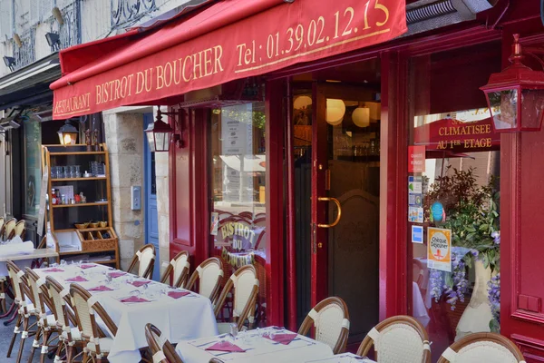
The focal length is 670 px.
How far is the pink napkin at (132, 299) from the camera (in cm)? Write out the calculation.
Endpoints: (120, 299), (147, 299)
Real span ≈ 23.3 cm
Apparent span = 147 - 120 = 27 px
Depth = focal length × real span / apparent span = 670 × 23.3 / 27 = 578.2 cm
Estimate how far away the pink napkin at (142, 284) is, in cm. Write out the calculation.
Endpoints: (131, 282), (150, 282)
Real span ≈ 17.5 cm
Apparent span = 150 - 131 = 19 px
Depth = focal length × real span / apparent span = 670 × 17.5 / 19 = 617.1 cm
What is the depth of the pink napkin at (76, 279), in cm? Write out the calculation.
Endpoints: (65, 280), (87, 279)
Real span ≈ 21.7 cm
Apparent span = √((87 - 65)² + (280 - 279)²) = 22 px
Depth = focal length × real span / apparent span = 670 × 21.7 / 22 = 660.9 cm
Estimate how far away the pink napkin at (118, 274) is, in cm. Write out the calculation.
Endpoints: (107, 275), (126, 273)
Real span ≈ 20.1 cm
Apparent span = √((126 - 107)² + (275 - 273)²) = 19 px
Depth = focal length × real span / apparent span = 670 × 20.1 / 19 = 708.8 cm
